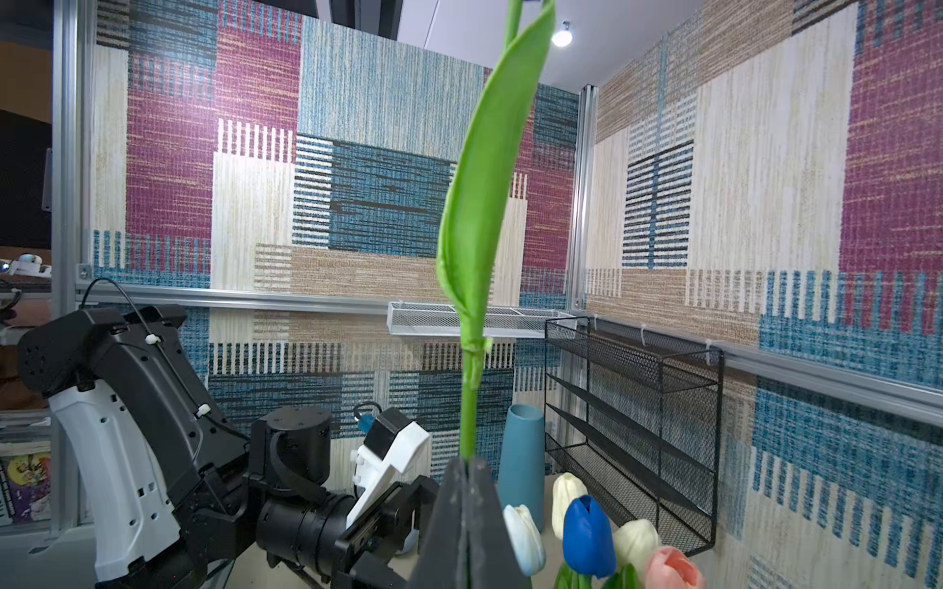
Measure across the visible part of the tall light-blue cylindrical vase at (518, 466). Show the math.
Real size ≈ 8.6 cm
Edge pixels: (500, 466), (544, 467)
Apparent size = √((544 − 500)² + (467 − 466)²) = 44 px
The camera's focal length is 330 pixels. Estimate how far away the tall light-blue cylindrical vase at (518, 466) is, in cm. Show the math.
Distance from the camera = focal length × real size ÷ apparent size = 330 × 8.6 ÷ 44 = 64.5 cm
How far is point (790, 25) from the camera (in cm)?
45.6
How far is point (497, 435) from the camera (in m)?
0.875
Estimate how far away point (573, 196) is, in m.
0.888
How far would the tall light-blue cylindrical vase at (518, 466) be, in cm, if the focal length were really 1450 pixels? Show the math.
Distance from the camera = focal length × real size ÷ apparent size = 1450 × 8.6 ÷ 44 = 283.4 cm
